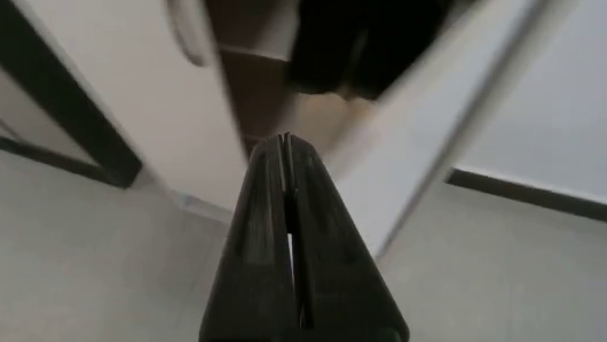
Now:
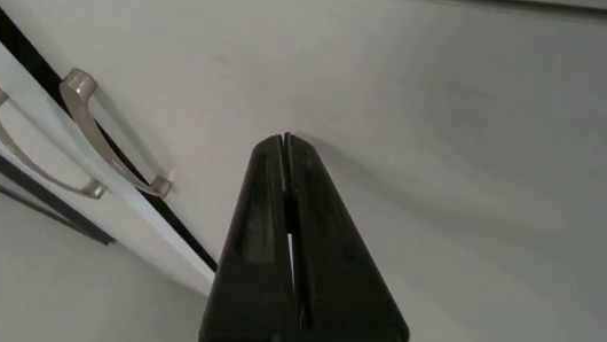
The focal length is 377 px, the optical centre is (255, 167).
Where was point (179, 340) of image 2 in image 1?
[197, 256]
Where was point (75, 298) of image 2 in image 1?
[101, 235]
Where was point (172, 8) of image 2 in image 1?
out of view
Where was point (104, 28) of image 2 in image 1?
out of view
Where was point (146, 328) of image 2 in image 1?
[168, 251]
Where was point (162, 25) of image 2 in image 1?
out of view
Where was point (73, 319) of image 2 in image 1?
[103, 251]
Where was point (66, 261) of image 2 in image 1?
[89, 205]
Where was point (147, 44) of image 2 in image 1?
out of view
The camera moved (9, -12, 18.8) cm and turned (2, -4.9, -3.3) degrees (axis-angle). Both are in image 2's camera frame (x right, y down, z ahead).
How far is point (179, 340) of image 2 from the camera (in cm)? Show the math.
In image 1: (197, 256)
Lens distortion: small
Without the rotation = (197, 256) rotated by (-2, 4.9, 3.3) degrees = (224, 266)
Shift in y = 266 - 340 = -74 px
Pixels from centre = 266 - 167 = 99 px
Depth = (focal length * move down - pixels from centre * move ahead) / shift = (377 * (-12) - 99 * 18.8) / (-74) = (-4524 - 1861.2) / (-74) = -6385.2 / (-74) = 86.3 cm
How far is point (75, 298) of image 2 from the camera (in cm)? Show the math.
In image 1: (101, 235)
Lens distortion: small
Without the rotation = (101, 235) rotated by (-2, 4.9, 3.3) degrees = (133, 238)
Shift in y = 238 - 298 = -60 px
Pixels from centre = 238 - 167 = 71 px
Depth = (focal length * move down - pixels from centre * move ahead) / shift = (377 * (-12) - 71 * 18.8) / (-60) = (-4524 - 1334.8) / (-60) = -5858.8 / (-60) = 97.6 cm
